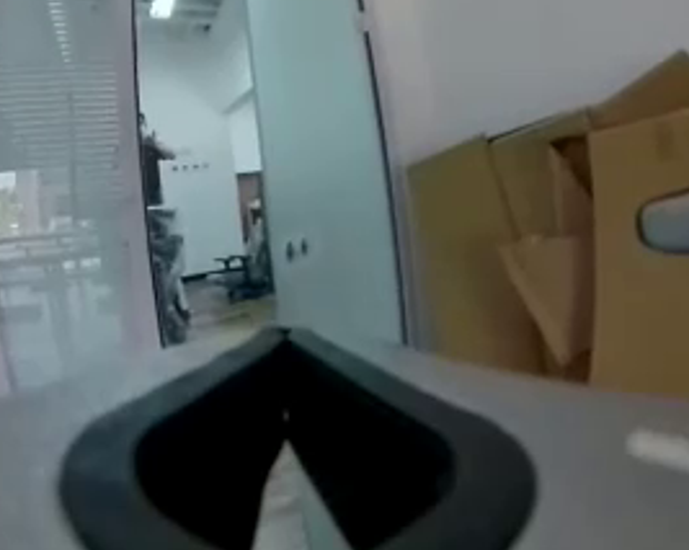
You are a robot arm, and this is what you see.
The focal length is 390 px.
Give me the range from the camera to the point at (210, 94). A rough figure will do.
About 98 cm
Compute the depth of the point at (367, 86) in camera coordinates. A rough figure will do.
About 128 cm
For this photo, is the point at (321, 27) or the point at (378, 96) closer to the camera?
The point at (321, 27)
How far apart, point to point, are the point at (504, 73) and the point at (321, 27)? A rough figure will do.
About 65 cm
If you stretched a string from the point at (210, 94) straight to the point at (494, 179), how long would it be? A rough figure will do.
About 84 cm
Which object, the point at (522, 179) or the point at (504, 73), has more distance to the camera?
The point at (504, 73)
